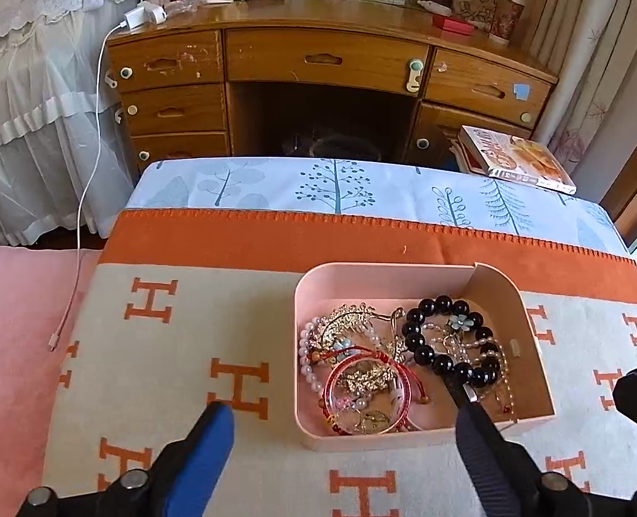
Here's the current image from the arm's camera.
Query: distance camera the spot at (495, 452)
I need it in centimeters. Just the number.
Result: 7.3
Query: What's the camera depth reading for the spot at (169, 339) in centimeters? Just the number.
Result: 26.9
Query: Is the spot at (244, 478) nearer to the camera than the spot at (161, 224), or the other way round?
Result: spot at (244, 478)
